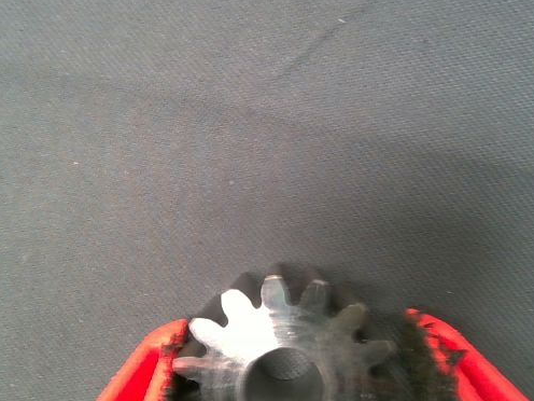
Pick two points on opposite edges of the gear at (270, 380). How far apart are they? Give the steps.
Physical span: about 3.6 cm
Edge pixels: (177, 372), (373, 389)
Span in pixels = sqrt((373 - 177)^2 + (389 - 372)^2) = 197 px
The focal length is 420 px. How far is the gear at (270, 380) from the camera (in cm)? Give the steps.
Distance = focal length * physical span / span in pixels = 420 * 3.6 / 197 = 7.7 cm
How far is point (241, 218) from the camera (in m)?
0.100
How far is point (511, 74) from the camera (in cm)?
9.8
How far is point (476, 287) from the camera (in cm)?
9.9
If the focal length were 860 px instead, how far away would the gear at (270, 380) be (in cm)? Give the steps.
Distance = focal length * physical span / span in pixels = 860 * 3.6 / 197 = 15.7 cm
